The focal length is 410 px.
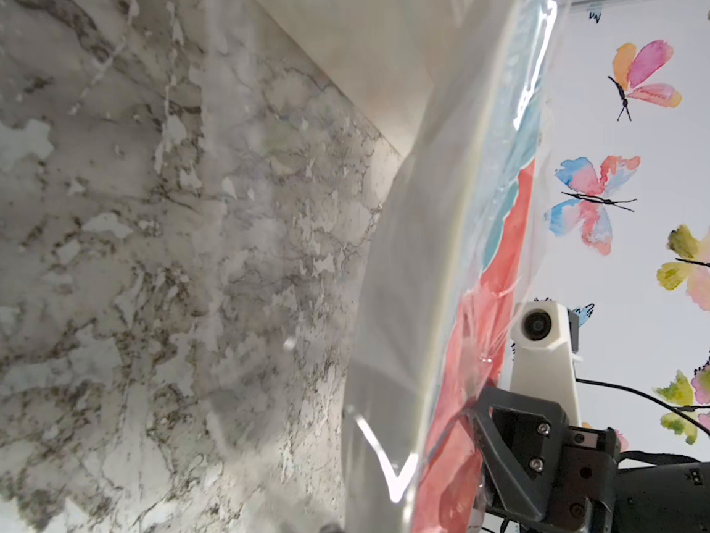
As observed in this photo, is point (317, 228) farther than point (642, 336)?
No

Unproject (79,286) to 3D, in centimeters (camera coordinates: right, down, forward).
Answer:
(-7.7, 0.6, 11.5)

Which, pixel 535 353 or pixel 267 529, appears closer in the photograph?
pixel 267 529

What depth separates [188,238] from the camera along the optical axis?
15.1 centimetres

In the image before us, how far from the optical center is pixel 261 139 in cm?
18.7

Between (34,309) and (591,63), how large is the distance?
2.750ft

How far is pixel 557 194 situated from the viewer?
719mm

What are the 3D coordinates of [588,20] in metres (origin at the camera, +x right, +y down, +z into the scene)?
(0.385, -0.376, 0.728)

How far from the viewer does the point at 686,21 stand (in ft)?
2.214

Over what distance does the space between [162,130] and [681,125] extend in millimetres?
786

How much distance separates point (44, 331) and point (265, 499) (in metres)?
0.142

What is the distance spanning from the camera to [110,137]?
122 millimetres

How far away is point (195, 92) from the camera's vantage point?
0.151 m

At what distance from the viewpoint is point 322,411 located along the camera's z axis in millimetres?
258

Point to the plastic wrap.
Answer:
[385,468]

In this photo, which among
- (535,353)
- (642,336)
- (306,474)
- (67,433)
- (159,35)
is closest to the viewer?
(67,433)

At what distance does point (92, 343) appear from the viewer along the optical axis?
11.9cm

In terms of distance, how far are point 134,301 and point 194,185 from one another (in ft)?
0.146
